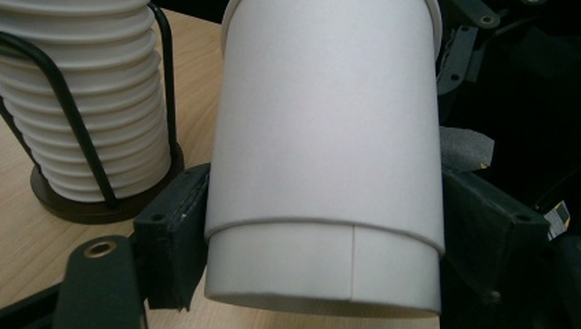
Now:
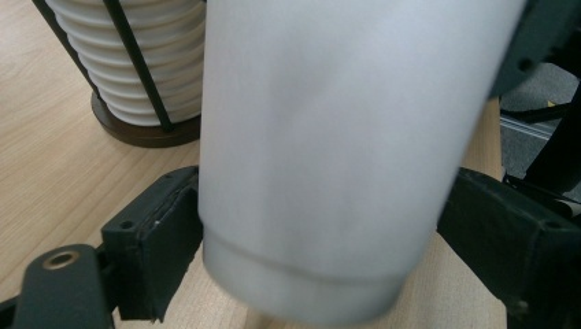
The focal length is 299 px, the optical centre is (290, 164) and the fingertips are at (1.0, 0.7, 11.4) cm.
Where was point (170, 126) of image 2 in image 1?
[114, 202]
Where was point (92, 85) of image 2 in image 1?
[34, 162]
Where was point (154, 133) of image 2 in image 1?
[96, 210]
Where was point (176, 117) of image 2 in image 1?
[121, 193]
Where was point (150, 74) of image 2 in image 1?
[96, 154]
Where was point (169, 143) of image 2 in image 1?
[112, 219]
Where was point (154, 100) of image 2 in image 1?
[98, 178]
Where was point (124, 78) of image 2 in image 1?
[68, 158]
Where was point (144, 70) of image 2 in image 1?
[91, 150]
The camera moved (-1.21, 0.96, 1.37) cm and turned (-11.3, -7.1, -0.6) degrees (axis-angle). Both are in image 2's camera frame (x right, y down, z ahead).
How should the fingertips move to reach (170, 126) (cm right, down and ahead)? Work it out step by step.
Same point in image 1: (114, 202)
Lens distortion: small
Corrected for the turn = (114, 202) rotated by (11.3, 7.1, 0.6) degrees = (161, 141)
Disparity in y = 141 - 126 = 15 px
Pixels from centre = 141 - 164 = -23 px
Depth = (focal length * move down - pixels from centre * move ahead) / disparity = (299 * 0.96 - (-23) * 1.37) / 15 = (287.04 - (-31.51)) / 15 = 318.55 / 15 = 21.2 cm
Right of the camera = (x - centre x) * depth / focal length = (170 - 290) * 21.2 / 299 = -8.5 cm
Down from the camera = (y - centre y) * depth / focal length = (126 - 164) * 21.2 / 299 = -2.7 cm
Offset = (right, down, depth) - fingertips = (-8.5, -2.7, 21.2) - (1.0, 0.7, 11.4) = (-9.5, -3.4, 9.8) cm
Is that point where the fingertips would close? no
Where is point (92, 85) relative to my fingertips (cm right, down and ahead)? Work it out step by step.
Same point in image 1: (34, 162)
Lens distortion: small
Corrected for the turn = (34, 162) rotated by (11.3, 7.1, 0.6) degrees = (88, 103)
Disparity in y = 103 - 85 = 18 px
Pixels from centre = 103 - 164 = -61 px
Depth = (focal length * move down - pixels from centre * move ahead) / disparity = (299 * 0.96 - (-61) * 1.37) / 18 = (287.04 - (-83.57)) / 18 = 370.61 / 18 = 20.6 cm
Right of the camera ≈ -13.9 cm
Down from the camera ≈ -5.5 cm
Offset = (right, down, depth) - fingertips = (-13.9, -5.5, 20.6) - (1.0, 0.7, 11.4) = (-14.9, -6.2, 9.2) cm
Is that point where the fingertips would close? no
